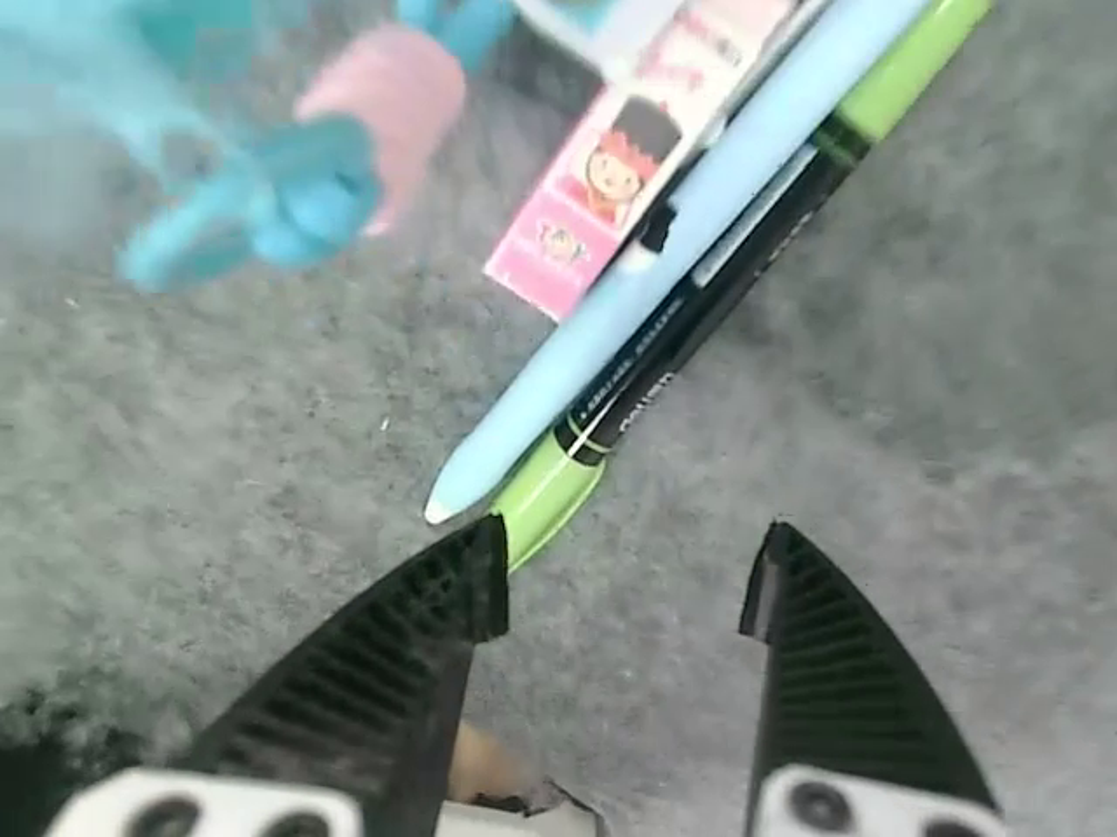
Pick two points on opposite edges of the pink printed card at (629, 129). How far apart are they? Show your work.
Physical size ≈ 1.6 cm
Edge pixels: (593, 102), (678, 166)
Apparent size = √((678 - 593)² + (166 - 102)²) = 106 px
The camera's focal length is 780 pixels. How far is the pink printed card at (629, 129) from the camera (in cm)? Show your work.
Distance = focal length × physical size / apparent size = 780 × 1.6 / 106 = 11.8 cm
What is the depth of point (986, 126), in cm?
12.9
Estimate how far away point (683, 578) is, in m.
0.17
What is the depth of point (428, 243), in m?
0.14
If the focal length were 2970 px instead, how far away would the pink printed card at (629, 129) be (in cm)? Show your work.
Distance = focal length × physical size / apparent size = 2970 × 1.6 / 106 = 44.8 cm
